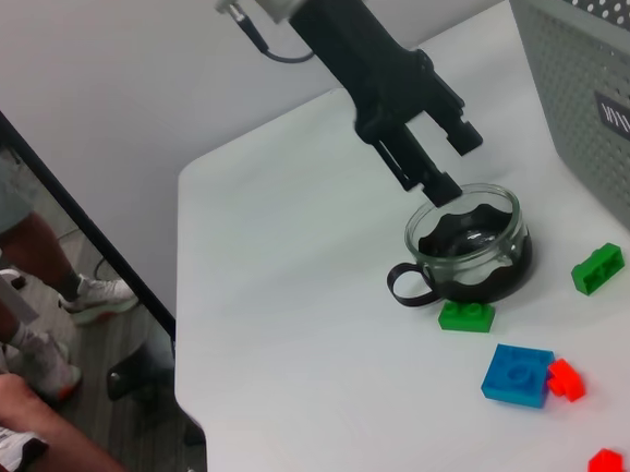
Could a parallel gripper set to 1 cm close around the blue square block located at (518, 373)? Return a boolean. false
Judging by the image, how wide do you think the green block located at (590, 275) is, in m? about 0.018 m
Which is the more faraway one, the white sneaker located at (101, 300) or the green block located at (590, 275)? the white sneaker
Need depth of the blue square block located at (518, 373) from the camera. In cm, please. about 36.0 cm
